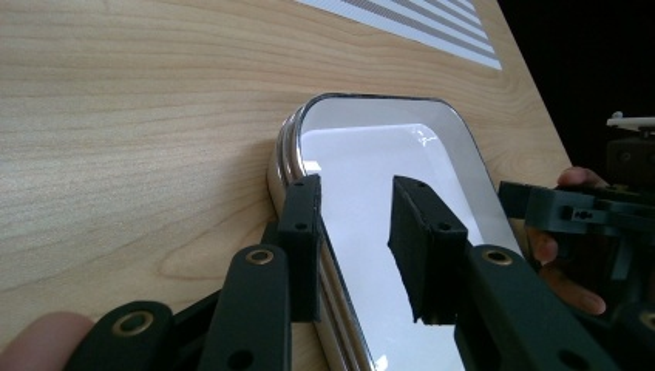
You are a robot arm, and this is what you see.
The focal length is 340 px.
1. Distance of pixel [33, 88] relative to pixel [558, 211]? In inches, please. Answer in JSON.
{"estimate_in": 9.3}
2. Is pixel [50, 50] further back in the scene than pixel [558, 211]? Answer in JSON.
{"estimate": false}
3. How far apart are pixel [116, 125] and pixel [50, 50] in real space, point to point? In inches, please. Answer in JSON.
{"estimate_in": 1.1}
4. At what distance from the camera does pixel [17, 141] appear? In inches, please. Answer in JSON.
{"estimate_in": 3.6}
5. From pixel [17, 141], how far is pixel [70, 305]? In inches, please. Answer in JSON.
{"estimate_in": 1.8}
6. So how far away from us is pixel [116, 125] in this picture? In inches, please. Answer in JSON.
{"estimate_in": 4.3}
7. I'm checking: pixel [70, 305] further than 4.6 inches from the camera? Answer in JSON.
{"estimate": false}
